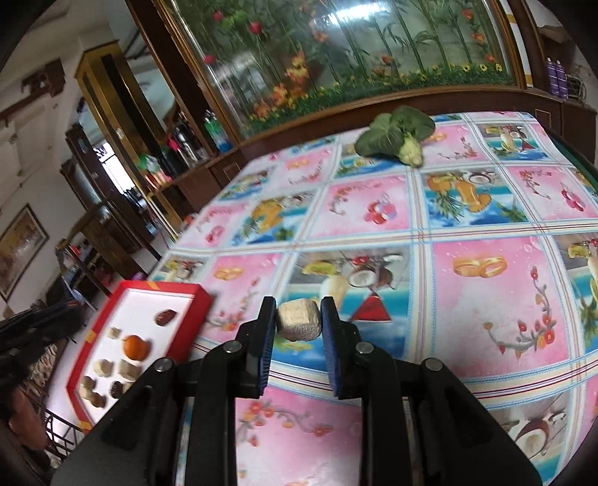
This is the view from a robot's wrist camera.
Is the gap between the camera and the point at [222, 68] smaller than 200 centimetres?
yes

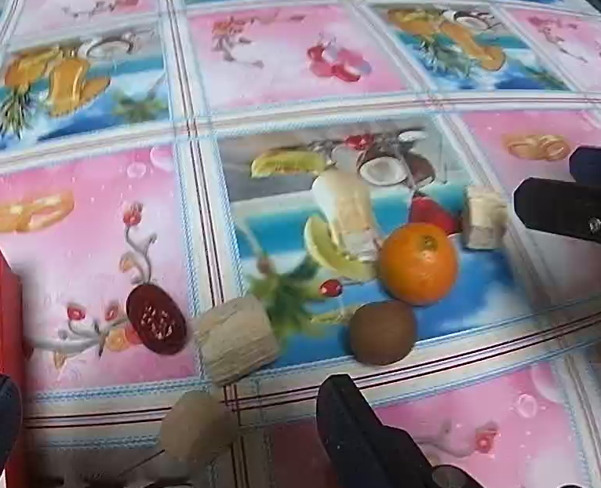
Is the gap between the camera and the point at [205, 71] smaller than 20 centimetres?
no

